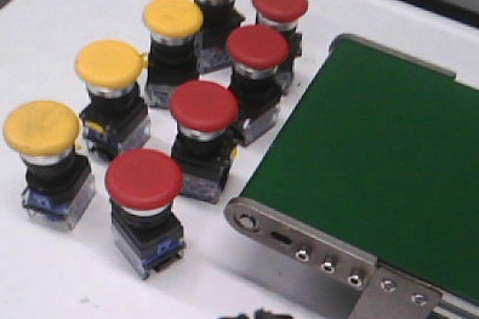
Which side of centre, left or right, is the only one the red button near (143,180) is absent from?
right

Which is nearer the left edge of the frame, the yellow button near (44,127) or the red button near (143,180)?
the yellow button

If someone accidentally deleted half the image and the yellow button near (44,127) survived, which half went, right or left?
right

